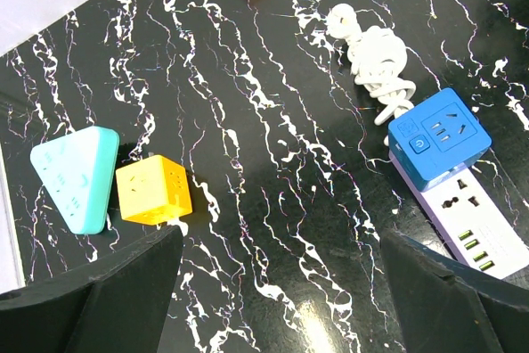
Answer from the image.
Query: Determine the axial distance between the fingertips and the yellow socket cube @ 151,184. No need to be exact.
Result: 17 centimetres
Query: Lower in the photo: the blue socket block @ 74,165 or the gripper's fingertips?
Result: The gripper's fingertips
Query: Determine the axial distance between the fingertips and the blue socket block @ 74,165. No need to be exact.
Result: 22 centimetres
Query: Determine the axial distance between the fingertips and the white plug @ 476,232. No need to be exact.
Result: 9 centimetres
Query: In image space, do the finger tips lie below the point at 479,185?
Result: Yes
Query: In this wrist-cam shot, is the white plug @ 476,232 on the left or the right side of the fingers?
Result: Right
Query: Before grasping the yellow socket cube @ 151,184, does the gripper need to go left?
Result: Yes
